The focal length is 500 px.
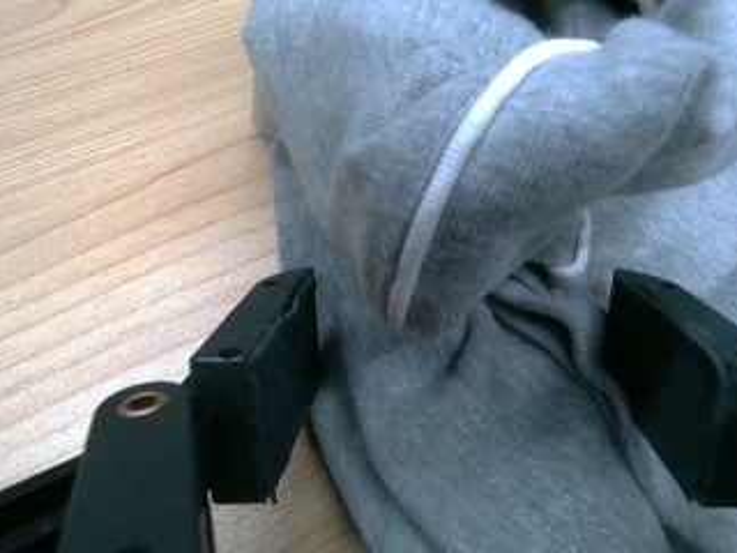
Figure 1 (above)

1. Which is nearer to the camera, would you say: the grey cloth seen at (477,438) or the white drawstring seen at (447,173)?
the white drawstring
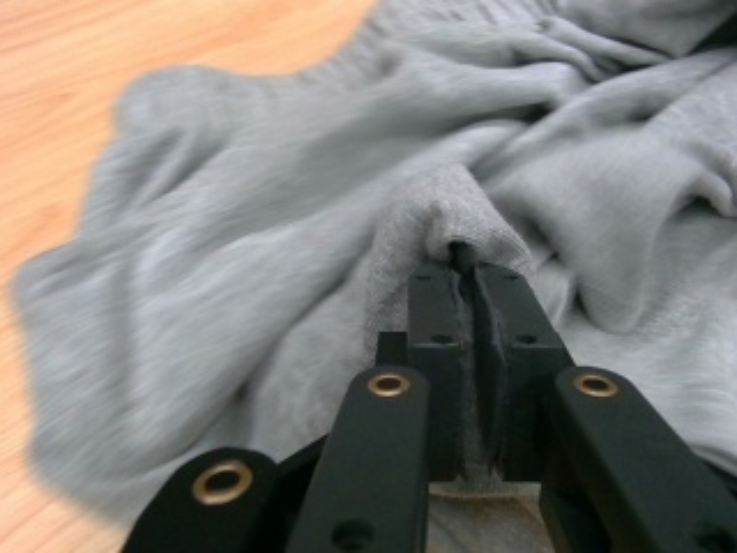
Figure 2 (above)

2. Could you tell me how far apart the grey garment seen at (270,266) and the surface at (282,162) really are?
Somewhere around 4.4 centimeters.
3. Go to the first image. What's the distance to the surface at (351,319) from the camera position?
Close to 9.6 centimeters.
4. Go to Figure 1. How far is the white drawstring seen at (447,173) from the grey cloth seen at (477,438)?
roughly 4.9 centimeters
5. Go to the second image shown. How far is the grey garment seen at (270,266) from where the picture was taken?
Around 17.3 centimeters.
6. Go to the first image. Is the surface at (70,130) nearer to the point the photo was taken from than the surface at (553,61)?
nope
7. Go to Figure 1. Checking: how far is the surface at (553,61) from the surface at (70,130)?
approx 14.3 centimeters
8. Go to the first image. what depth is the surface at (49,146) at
14.7 centimeters, roughly.
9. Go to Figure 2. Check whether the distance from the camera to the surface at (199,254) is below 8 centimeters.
nope
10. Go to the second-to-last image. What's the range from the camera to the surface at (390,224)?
Close to 6.1 centimeters.
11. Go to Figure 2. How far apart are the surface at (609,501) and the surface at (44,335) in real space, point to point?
Best guess: 18.2 centimeters.
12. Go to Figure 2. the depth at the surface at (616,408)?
About 6.4 centimeters.
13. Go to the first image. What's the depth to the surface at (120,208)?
Approximately 13.3 centimeters.
